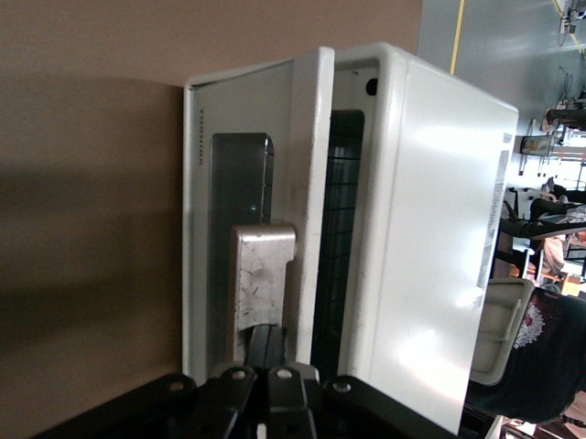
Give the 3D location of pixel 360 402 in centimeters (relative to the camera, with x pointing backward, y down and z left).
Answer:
(-9.3, 4.9, -1.7)

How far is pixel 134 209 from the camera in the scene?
28.6 centimetres

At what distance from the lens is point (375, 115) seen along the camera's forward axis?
0.154 metres

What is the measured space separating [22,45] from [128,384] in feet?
0.895

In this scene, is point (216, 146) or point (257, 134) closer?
point (257, 134)

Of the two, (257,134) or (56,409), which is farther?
(56,409)

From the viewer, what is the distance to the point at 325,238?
0.836ft

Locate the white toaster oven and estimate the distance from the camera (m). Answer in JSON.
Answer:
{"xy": [430, 229], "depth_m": 0.204}

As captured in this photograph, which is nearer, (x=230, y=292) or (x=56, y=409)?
(x=230, y=292)

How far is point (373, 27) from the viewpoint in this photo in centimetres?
46.2

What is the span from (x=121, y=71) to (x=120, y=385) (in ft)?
0.855

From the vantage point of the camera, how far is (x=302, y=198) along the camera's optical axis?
0.516 feet

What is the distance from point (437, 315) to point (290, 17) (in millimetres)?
318

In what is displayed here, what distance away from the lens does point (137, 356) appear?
12.27 inches

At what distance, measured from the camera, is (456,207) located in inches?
8.86

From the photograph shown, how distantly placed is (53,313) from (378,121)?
0.263 meters

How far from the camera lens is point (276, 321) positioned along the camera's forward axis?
15.5 cm

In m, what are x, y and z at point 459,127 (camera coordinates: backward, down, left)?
(-0.205, -0.054, -0.094)
